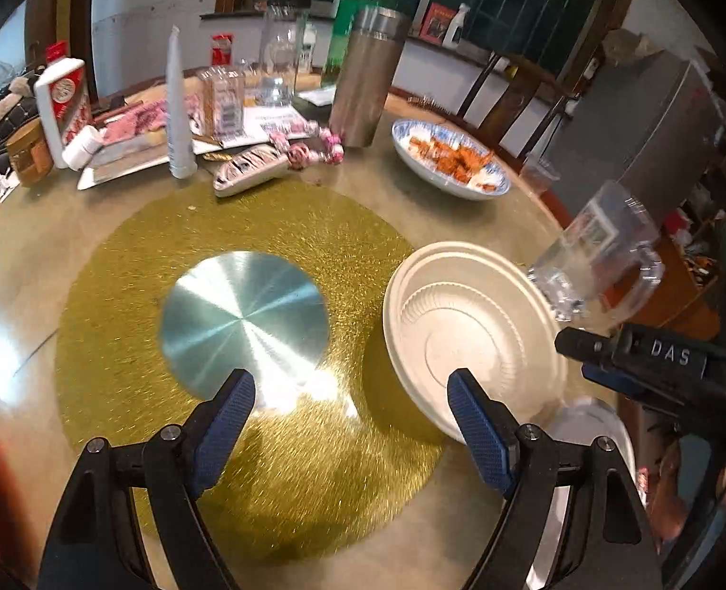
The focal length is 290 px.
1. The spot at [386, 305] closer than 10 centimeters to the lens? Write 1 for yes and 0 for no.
0
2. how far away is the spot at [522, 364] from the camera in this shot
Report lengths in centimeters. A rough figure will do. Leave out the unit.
21
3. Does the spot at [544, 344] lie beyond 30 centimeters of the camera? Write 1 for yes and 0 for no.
0
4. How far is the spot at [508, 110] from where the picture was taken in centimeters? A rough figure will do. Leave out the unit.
91
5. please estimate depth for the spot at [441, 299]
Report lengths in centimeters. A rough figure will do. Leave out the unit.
23
